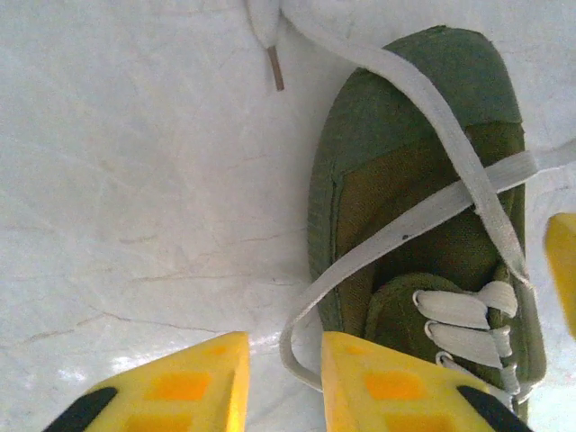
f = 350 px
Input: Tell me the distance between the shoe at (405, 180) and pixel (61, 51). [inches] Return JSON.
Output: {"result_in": 5.0}
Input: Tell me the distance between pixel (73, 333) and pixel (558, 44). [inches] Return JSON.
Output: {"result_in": 10.9}
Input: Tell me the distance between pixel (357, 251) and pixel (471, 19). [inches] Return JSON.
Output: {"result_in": 5.3}
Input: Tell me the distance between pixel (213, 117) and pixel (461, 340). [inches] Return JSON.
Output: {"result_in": 4.7}
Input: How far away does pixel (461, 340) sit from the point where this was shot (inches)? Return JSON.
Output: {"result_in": 4.6}
